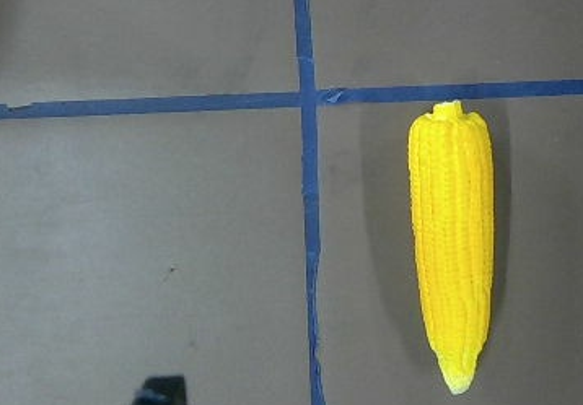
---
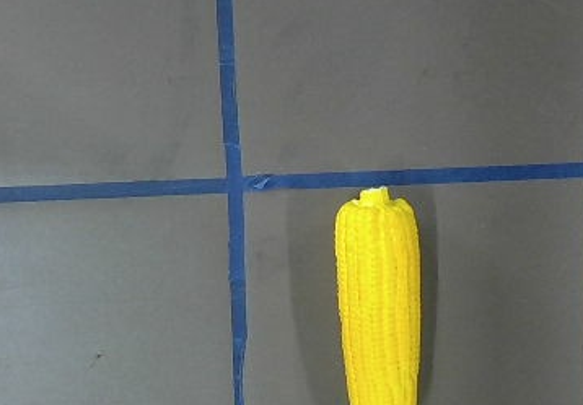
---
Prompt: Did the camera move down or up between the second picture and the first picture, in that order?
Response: down

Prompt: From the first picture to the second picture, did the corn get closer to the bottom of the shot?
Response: yes

